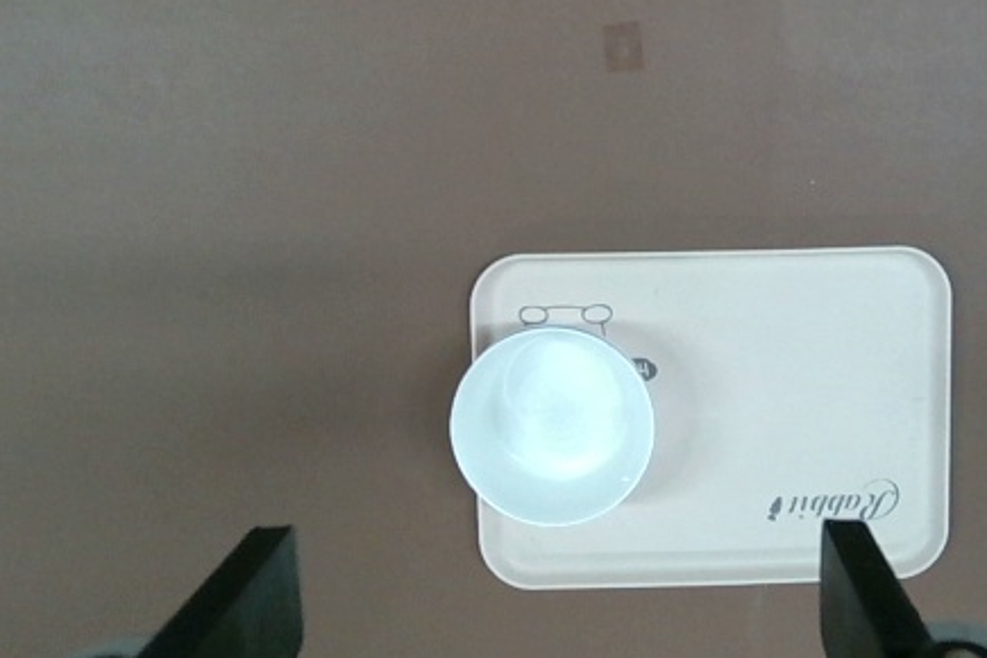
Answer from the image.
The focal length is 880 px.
Find the distance between the bowl at column 550, row 427 and the camera. Use cm. Answer: 55.6cm from the camera.
What's the depth of the tray at column 795, row 380 in this frame, in cm? Answer: About 57.0cm.
Not the length, the width: how wide is the bowl at column 550, row 427, in cm? Answer: Best guess: 12.0cm.
